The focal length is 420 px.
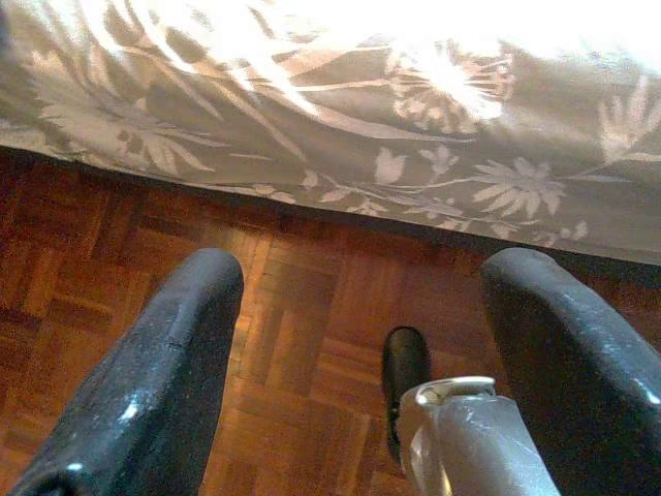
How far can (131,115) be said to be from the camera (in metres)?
0.397

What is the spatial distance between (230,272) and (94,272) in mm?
776

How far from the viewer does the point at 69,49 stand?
34.6cm

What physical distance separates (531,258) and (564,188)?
0.941 ft

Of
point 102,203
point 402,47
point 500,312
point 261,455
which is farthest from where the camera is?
point 102,203

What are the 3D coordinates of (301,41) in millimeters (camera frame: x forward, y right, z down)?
(298, -21, -149)

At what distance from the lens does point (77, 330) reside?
0.742 metres

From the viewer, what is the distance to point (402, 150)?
339 millimetres

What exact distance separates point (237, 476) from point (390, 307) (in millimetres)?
372

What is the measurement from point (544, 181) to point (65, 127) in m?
0.493

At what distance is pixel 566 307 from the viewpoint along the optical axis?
7.1 centimetres

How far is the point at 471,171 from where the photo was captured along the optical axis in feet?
1.131

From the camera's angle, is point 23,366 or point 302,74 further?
point 23,366

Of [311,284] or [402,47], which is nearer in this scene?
[402,47]

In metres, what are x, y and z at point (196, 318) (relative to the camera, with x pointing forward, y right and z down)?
(0.071, -0.023, 0.012)

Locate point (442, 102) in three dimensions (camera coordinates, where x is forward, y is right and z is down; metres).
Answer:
(0.292, 0.080, -0.103)

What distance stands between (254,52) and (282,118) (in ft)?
0.172

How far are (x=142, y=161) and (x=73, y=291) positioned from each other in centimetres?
41.2

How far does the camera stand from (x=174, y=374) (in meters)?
0.061

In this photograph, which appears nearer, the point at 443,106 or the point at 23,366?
the point at 443,106

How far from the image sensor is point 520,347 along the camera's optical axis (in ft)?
0.283

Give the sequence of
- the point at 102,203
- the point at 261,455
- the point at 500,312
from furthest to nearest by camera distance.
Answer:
the point at 102,203 → the point at 261,455 → the point at 500,312

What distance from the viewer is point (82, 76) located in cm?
36.3
